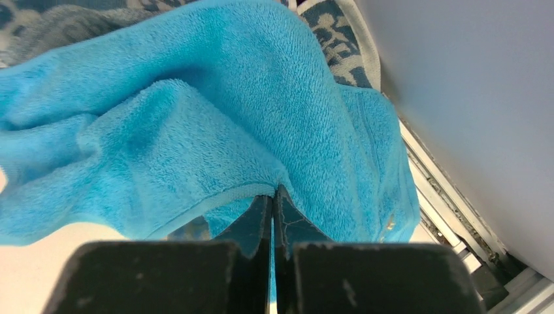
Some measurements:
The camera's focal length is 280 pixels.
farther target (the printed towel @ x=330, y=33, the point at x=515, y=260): point at x=515, y=260
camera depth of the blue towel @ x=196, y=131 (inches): 6
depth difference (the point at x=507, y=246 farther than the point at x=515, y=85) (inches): 7
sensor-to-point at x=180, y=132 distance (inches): 6
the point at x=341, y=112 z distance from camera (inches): 6
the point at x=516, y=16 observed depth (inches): 5
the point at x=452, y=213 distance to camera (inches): 13
